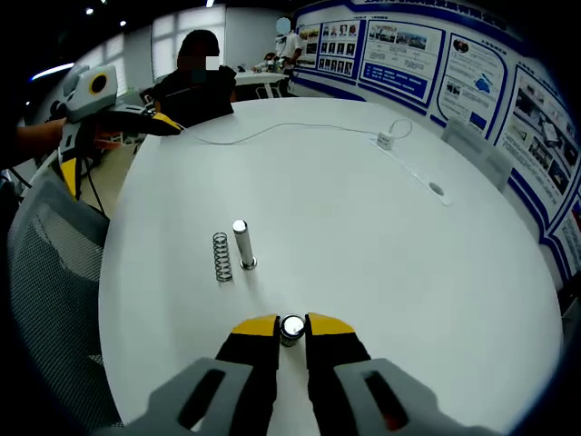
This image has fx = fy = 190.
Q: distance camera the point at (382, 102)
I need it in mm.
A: about 1926 mm
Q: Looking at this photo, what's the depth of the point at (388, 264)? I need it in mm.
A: about 195 mm
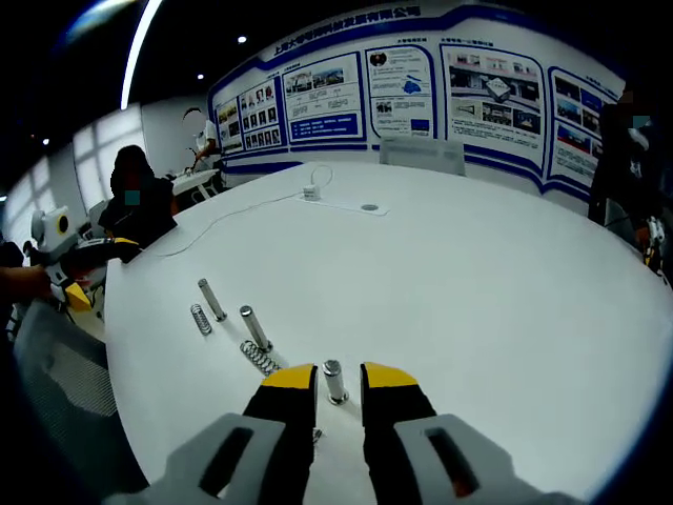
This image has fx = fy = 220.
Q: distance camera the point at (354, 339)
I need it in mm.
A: about 211 mm
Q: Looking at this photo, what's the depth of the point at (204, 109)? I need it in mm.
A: about 3206 mm
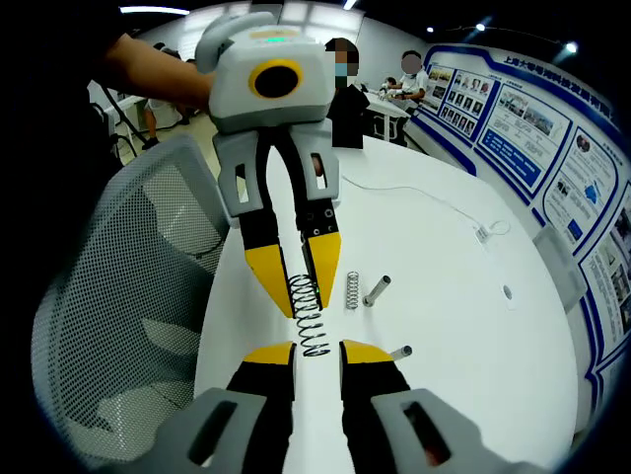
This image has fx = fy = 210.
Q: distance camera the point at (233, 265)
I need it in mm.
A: about 264 mm
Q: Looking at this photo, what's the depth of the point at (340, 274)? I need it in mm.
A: about 290 mm
